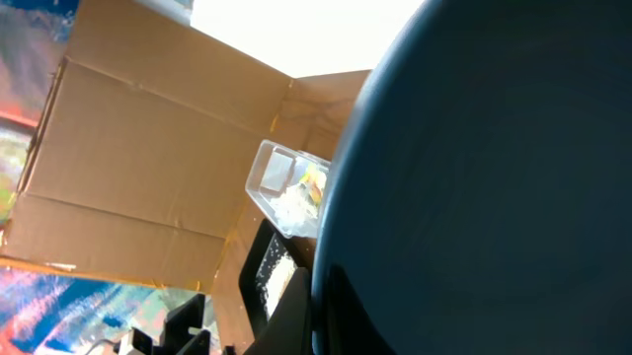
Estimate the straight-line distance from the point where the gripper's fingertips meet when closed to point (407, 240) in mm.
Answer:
42

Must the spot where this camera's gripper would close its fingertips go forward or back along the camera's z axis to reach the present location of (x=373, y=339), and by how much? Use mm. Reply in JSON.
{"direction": "back", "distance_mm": 38}

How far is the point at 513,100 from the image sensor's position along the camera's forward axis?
0.111 metres

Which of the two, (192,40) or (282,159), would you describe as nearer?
(282,159)

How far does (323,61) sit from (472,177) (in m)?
0.657

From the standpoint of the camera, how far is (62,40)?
32.11 inches

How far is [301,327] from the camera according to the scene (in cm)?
6.0

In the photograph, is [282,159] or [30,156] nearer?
[282,159]

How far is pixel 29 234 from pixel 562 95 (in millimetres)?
1187

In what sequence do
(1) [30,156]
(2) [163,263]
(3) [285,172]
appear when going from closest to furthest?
(3) [285,172], (1) [30,156], (2) [163,263]

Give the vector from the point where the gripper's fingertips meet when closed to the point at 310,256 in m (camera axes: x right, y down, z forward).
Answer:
(-0.005, 0.120, 0.519)

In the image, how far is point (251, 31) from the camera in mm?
720

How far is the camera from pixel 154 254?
103.0 centimetres

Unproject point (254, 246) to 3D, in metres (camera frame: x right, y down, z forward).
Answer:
(-0.144, 0.172, 0.785)

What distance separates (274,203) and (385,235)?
0.585m

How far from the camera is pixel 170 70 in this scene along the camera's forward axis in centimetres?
91.3

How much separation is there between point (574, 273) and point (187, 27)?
100.6 cm

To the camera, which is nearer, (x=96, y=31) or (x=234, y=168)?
(x=96, y=31)

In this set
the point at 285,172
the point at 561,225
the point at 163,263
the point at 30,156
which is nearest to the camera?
the point at 561,225

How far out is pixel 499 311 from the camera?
13.4 centimetres

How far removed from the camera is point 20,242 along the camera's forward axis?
2.898ft

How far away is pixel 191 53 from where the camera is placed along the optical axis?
0.920 m

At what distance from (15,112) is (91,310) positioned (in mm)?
625

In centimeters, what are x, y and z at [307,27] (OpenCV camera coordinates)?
(-1.0, -25.8, 55.3)

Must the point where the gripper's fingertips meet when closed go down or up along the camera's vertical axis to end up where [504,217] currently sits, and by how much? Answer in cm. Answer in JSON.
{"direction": "up", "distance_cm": 1.9}

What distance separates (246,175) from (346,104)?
519 millimetres

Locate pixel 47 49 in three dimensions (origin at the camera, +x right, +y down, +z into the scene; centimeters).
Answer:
(-67.7, -32.3, 81.0)
